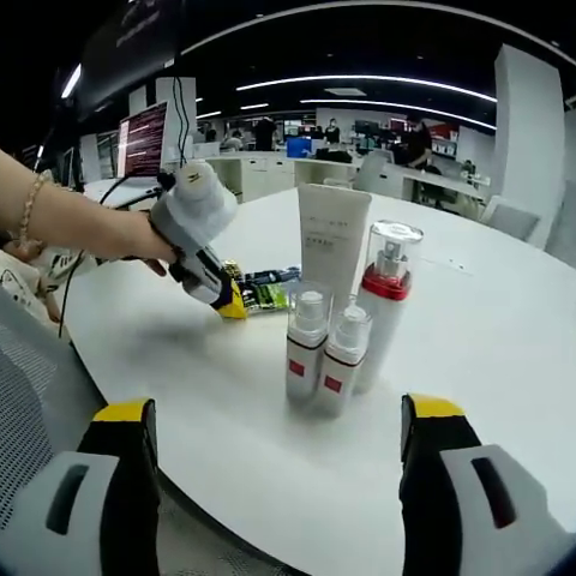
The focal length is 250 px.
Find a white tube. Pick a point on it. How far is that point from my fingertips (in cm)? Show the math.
Where the fingertips would meet: at (299, 392), depth ~ 12.8 cm
White tube: at (334, 213), depth ~ 18.7 cm
Forward = object depth - fingertip depth = 18.7 - 12.8 = 5.9 cm
Right of the fingertips ~ 3.2 cm
Down from the fingertips ~ -11.4 cm
Straight-line distance = sqrt(forward**2 + right**2 + down**2) = sqrt(5.9**2 + 3.2**2 + (-11.4)**2) = 13.2 cm
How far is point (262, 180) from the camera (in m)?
2.823
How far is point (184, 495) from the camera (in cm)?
15.2
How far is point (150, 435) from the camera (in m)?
0.083
